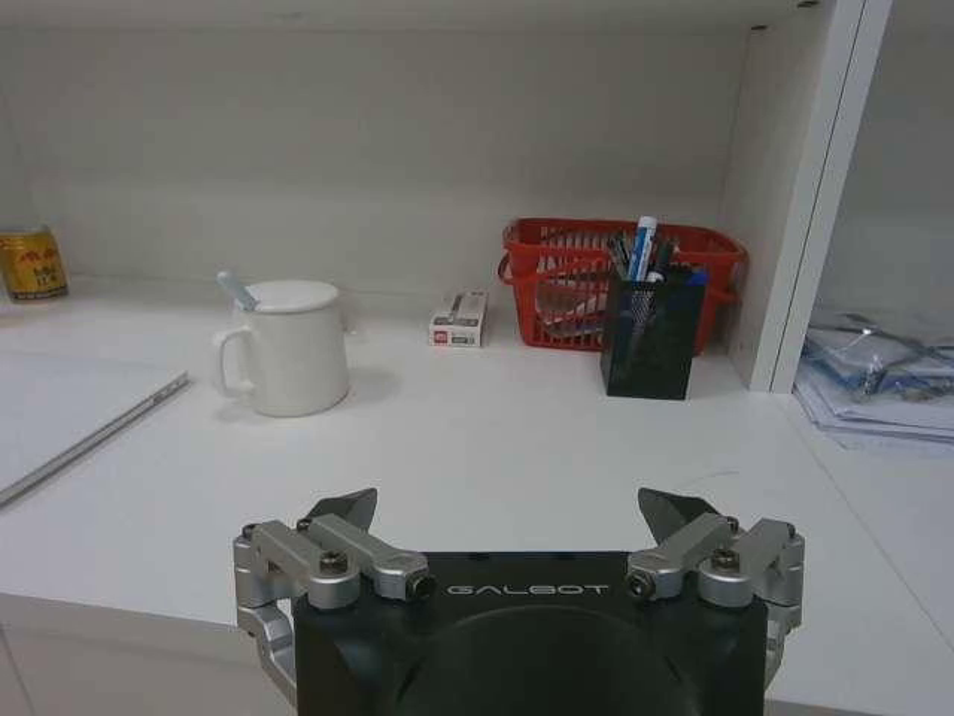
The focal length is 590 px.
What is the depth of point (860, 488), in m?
0.41
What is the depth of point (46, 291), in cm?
74.9
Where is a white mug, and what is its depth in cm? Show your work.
Position in the image: (288, 348)
Edge pixels: (276, 417), (288, 279)
Apparent size = √((288 - 276)² + (417 - 279)²) = 139 px
Actual size ≈ 11.9 cm
Distance = focal length × actual size / apparent size = 590 × 11.9 / 139 = 50.5 cm
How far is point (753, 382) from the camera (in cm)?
55.8
